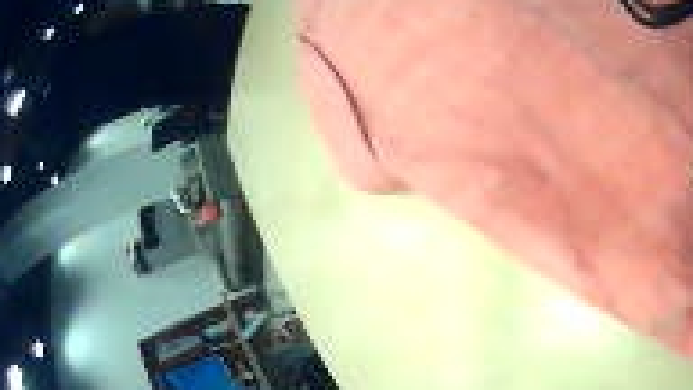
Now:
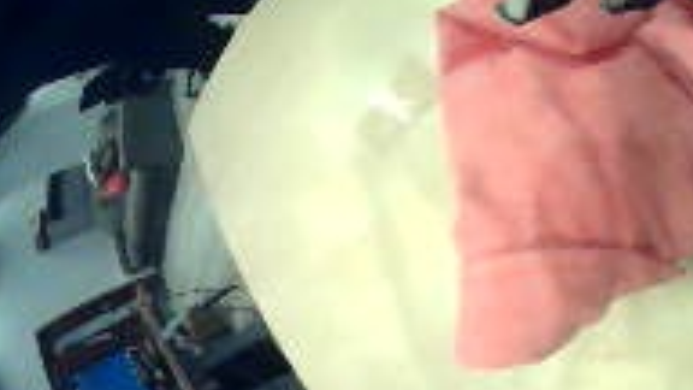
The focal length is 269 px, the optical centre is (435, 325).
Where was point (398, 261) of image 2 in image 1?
[351, 201]
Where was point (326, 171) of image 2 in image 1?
[294, 137]
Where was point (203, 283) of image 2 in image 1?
hidden
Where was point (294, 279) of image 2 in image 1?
[297, 256]
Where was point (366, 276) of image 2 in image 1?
[334, 230]
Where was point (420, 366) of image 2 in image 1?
[398, 333]
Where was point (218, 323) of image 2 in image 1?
hidden
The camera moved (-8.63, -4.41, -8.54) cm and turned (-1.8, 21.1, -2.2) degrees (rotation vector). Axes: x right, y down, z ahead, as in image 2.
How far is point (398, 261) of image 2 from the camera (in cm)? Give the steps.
Match in image 1: (351, 201)
Lens distortion: too large to triangulate
Depth by eye ≈ 23.1 cm
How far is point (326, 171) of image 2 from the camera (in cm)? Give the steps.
Match in image 1: (294, 137)
Lens distortion: too large to triangulate
Depth by eye ≈ 22.2 cm
